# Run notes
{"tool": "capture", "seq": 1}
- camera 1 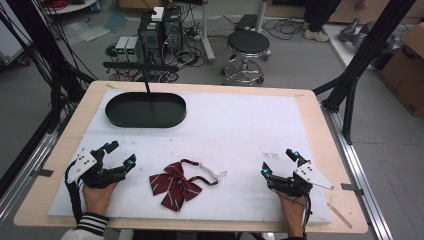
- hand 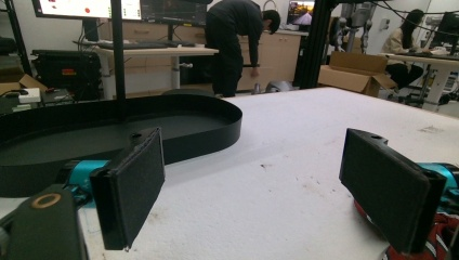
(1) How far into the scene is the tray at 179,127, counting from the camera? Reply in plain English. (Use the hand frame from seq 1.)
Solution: The tray at 179,127 lies at roughly 342 millimetres from the camera.
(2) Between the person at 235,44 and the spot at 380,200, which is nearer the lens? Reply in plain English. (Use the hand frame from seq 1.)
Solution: Of the spot at 380,200 and the person at 235,44, the lower depth value goes to the spot at 380,200.
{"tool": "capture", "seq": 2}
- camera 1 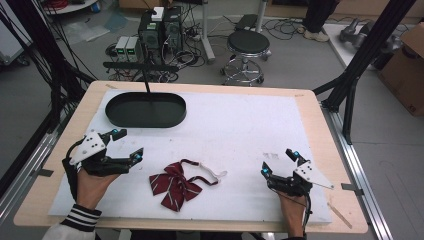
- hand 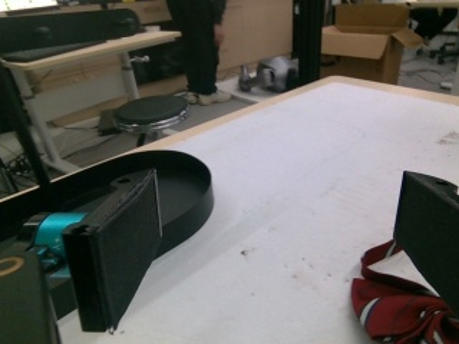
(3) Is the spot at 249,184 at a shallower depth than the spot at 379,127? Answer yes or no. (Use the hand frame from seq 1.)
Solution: Yes
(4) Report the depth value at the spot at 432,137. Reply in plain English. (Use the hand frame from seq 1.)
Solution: The distance from the camera to the spot at 432,137 comes out to 376 millimetres.
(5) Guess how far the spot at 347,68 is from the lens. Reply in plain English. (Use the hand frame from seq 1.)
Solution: The spot at 347,68 lies at roughly 2354 millimetres from the camera.
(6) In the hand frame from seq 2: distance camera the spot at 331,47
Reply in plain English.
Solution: As far as I can tell, the spot at 331,47 is 2113 millimetres from the camera.
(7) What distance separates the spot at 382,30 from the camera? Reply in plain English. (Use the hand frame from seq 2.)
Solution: The camera sees the spot at 382,30 at a depth of 2054 millimetres.
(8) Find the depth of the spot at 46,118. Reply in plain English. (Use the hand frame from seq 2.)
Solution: The spot at 46,118 lies at roughly 1740 millimetres from the camera.
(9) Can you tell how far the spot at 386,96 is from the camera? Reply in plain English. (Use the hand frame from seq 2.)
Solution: The distance from the camera to the spot at 386,96 is 589 millimetres.
